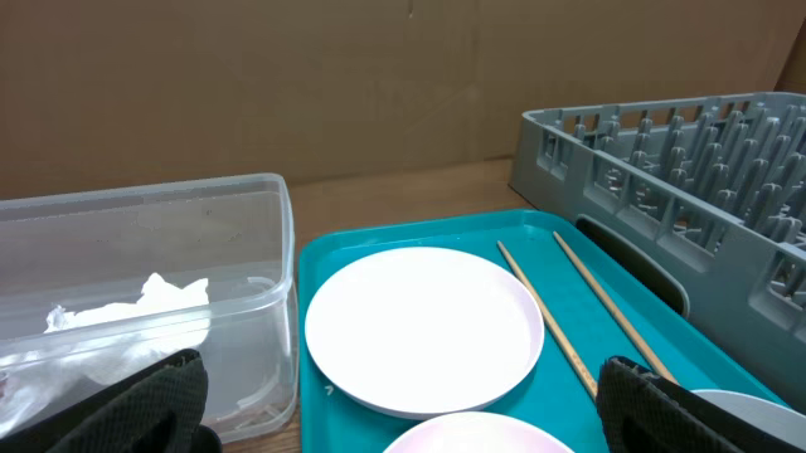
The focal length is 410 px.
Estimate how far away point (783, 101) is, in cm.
64.5
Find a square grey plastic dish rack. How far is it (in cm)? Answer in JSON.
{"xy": [650, 178], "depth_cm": 36.4}
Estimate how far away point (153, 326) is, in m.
0.209
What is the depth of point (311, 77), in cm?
54.1
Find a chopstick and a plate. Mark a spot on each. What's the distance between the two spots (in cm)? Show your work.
Chopstick: at (636, 339), depth: about 32.2 cm
Plate: at (423, 320), depth: about 34.4 cm
Gap in the image plane: about 16.8 cm
Depth gap = 34.4 - 32.2 = 2.2 cm
Total distance = sqrt(gap in the image plane^2 + depth gap^2) = sqrt(16.8^2 + 2.2^2) = 16.9 cm
